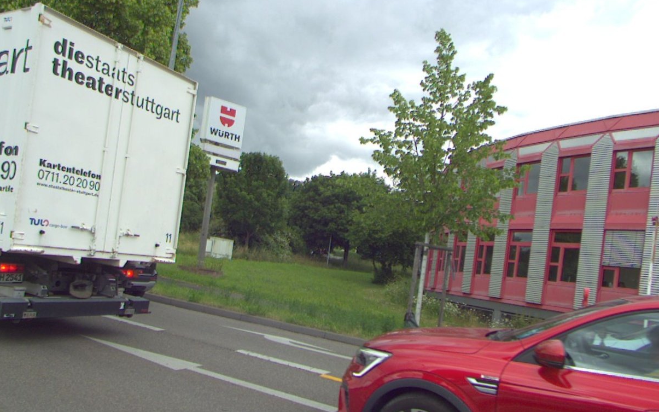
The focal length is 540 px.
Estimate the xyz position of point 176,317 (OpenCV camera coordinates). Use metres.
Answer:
(-2.98, 2.07, 10.17)

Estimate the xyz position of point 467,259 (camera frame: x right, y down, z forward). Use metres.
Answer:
(6.54, 2.52, 26.51)

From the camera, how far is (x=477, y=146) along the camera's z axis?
1186 centimetres

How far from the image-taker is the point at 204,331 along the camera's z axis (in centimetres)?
892

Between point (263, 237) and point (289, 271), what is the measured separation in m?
12.7

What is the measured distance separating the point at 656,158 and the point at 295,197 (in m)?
44.9

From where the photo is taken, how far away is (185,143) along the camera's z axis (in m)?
7.78

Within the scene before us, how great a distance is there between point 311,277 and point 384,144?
27685 millimetres

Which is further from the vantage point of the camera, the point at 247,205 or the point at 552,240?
the point at 247,205

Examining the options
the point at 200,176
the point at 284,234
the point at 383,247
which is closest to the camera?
the point at 200,176

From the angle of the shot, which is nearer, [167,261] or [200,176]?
[167,261]

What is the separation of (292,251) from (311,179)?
27.9ft

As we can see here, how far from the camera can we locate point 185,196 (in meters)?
7.71

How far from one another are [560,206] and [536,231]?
1304mm

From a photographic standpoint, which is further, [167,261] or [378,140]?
[378,140]

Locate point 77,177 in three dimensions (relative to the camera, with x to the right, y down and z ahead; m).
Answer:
(-3.00, -0.34, 6.21)

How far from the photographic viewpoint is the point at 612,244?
2007 centimetres

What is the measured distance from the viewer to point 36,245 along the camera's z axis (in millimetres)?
5774

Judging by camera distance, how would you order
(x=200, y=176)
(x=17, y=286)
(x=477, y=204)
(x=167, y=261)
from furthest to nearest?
(x=200, y=176) > (x=477, y=204) > (x=167, y=261) > (x=17, y=286)

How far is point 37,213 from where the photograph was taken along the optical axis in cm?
572

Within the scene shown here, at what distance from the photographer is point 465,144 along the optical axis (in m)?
10.6

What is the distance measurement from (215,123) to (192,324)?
1872 cm

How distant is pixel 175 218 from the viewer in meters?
7.69
